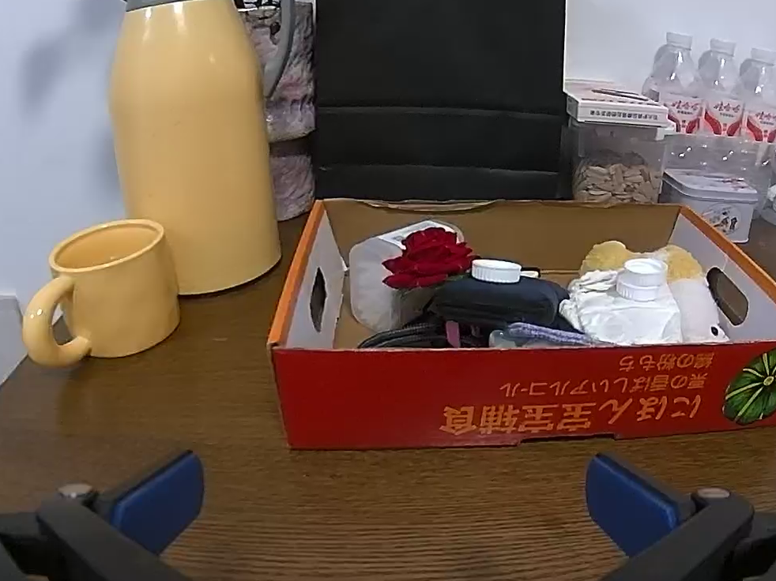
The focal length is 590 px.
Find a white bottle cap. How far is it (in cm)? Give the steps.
Position in the image: (484, 269)
Endpoints: (471, 268), (521, 274)
Apparent span = √((521 - 471)² + (274 - 268)²) = 50 px
True span ≈ 3.1 cm
Depth = focal length · true span / apparent span = 590 · 3.1 / 50 = 36.6 cm
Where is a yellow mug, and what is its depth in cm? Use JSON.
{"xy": [111, 286], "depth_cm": 38.4}
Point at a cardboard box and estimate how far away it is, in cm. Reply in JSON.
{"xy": [344, 397], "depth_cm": 30.5}
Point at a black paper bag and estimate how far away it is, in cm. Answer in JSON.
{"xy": [441, 23], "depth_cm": 53.3}
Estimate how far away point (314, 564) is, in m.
0.260
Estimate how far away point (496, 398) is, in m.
0.305
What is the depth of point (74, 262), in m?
0.419
